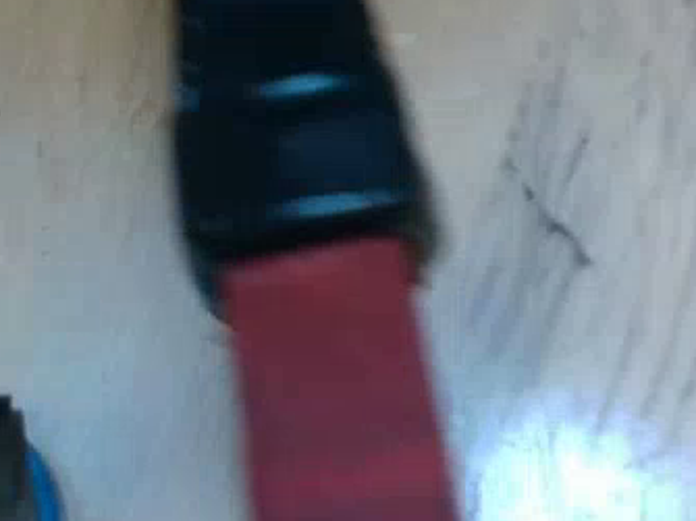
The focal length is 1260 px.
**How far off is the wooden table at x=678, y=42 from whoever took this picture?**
0.299m

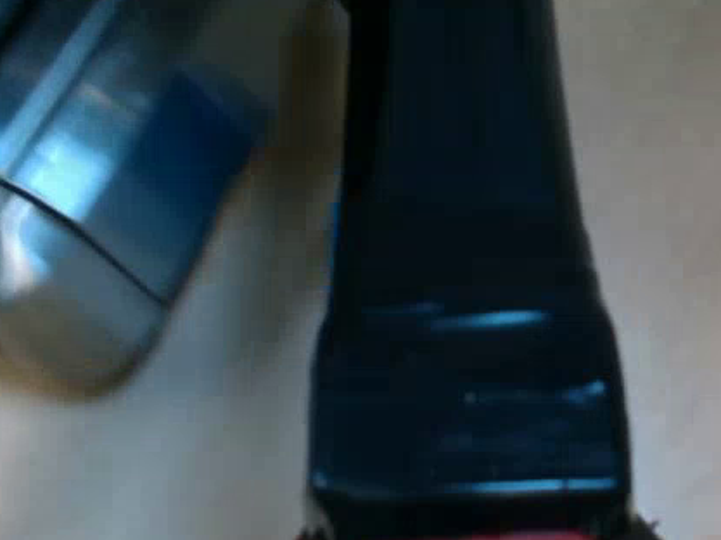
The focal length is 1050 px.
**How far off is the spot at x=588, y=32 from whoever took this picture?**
0.270m

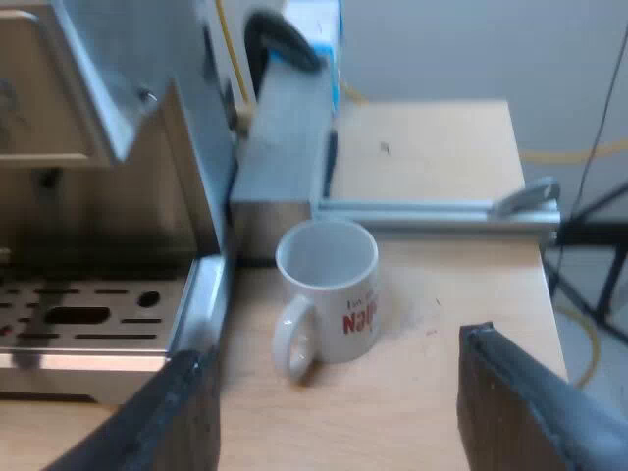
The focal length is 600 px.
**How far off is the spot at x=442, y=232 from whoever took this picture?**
0.604m

